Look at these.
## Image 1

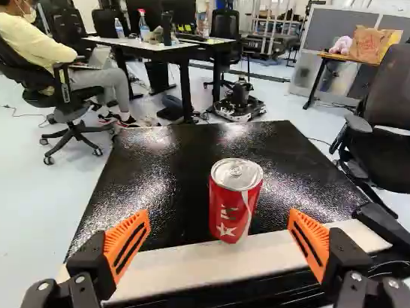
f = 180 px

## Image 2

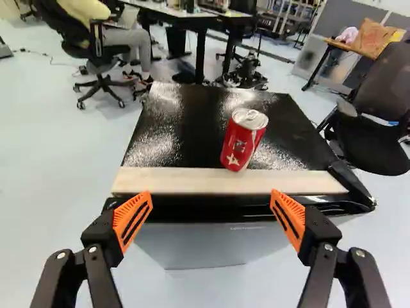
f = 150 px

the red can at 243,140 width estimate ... 55 mm.
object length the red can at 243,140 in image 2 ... 110 mm.
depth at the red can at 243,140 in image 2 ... 230 mm.
